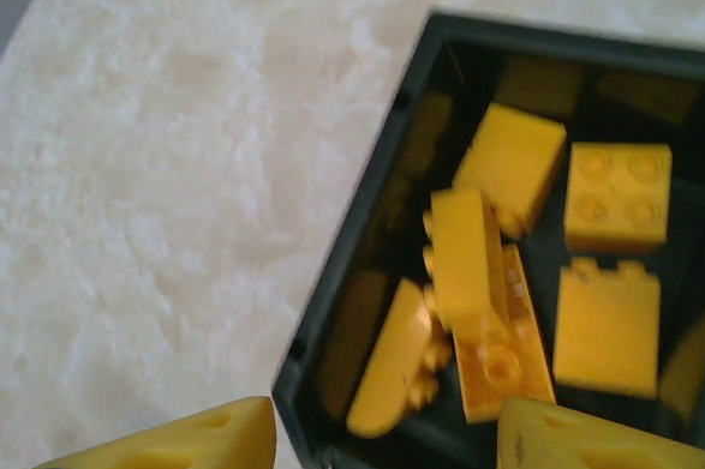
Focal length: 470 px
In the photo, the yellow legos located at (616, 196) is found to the right of the gripper.
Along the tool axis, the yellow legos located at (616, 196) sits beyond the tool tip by 8.4 centimetres.
